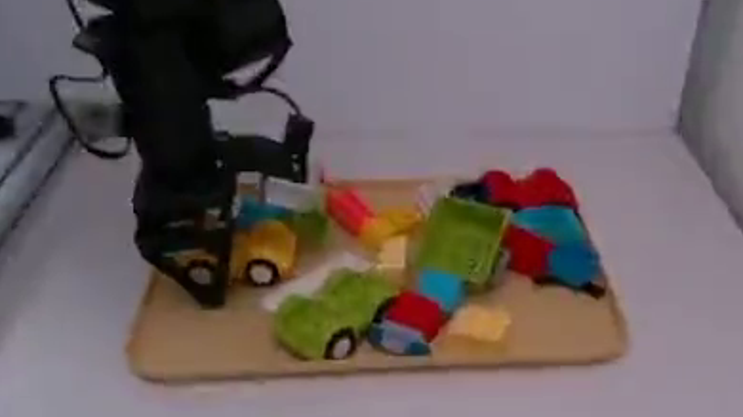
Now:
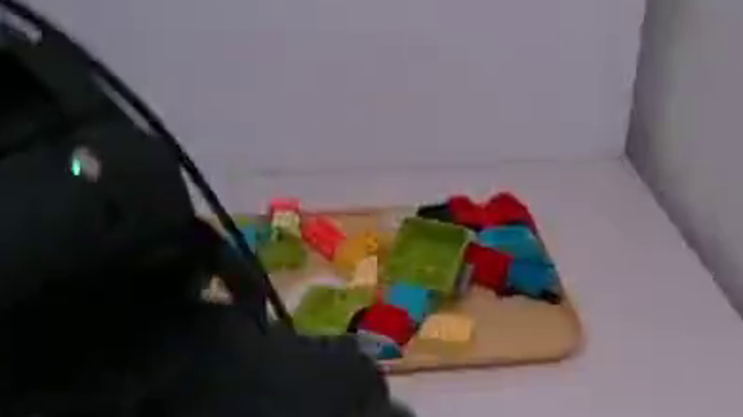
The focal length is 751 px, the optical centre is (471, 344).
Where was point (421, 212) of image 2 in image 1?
[457, 190]
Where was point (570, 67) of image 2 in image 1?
[624, 30]
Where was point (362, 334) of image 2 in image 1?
[388, 326]
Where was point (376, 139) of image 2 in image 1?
[410, 103]
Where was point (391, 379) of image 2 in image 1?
[416, 377]
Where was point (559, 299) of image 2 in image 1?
[602, 294]
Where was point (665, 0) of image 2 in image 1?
out of view
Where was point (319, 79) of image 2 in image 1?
[351, 35]
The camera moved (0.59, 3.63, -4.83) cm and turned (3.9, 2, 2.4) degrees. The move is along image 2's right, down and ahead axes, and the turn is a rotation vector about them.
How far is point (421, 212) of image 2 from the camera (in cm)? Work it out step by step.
Match in image 1: (457, 190)
Lens distortion: small
Corrected for the turn = (457, 190) rotated by (-3.9, -2, -2.4) degrees = (426, 244)
Parallax in y = 244 - 212 = 32 px
Pixels from centre = 244 - 344 = -100 px
Depth = (focal length * move down - pixels from centre * move ahead) / parallax = (751 * 3.63 - (-100) * (-4.83)) / 32 = (2726.13 - 483) / 32 = 2243.13 / 32 = 70.1 cm
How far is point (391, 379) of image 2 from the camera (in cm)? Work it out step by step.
Match in image 1: (416, 377)
Lens distortion: small
Corrected for the turn = (416, 377) rotated by (-3.9, -2, -2.4) degrees = (392, 431)
Parallax in y = 431 - 379 = 52 px
Pixels from centre = 431 - 344 = 87 px
Depth = (focal length * move down - pixels from centre * move ahead) / parallax = (751 * 3.63 - 87 * (-4.83)) / 52 = (2726.13 - (-420.21)) / 52 = 3146.34 / 52 = 60.5 cm
